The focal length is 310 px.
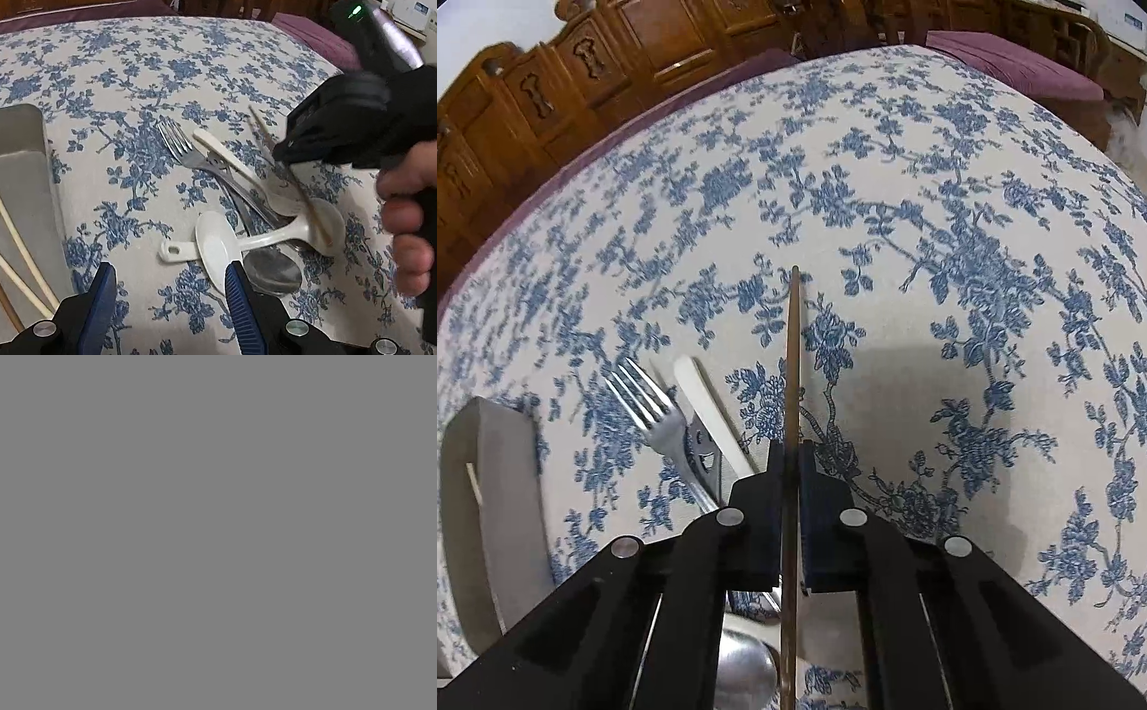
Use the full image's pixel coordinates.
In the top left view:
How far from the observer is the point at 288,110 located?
0.413m

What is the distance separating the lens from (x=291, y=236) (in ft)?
0.789

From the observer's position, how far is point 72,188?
24.1cm

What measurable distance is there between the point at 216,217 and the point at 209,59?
33.2 centimetres

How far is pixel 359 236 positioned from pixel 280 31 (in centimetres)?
62.2

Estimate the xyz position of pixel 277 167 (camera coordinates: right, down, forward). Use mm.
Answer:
(62, -10, 318)

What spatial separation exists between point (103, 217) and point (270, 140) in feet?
0.672

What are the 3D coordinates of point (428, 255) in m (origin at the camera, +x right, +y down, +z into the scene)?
(0.107, 0.036, 0.125)

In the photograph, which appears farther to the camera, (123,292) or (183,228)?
(183,228)

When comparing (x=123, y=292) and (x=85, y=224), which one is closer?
(x=123, y=292)

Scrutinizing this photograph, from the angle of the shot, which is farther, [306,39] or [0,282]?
[306,39]

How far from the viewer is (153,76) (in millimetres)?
406

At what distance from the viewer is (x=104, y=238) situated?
0.216m

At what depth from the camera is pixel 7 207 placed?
0.209 m

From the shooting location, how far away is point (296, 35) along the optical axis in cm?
100.6

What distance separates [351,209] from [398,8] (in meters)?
1.862

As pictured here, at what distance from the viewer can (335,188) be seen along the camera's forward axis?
0.315 meters

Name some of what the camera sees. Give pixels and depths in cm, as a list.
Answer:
- fork [178,140]: 31.4 cm
- metal spoon [273,270]: 22.2 cm
- blue-flowered cloth [122,77]: 38.8 cm
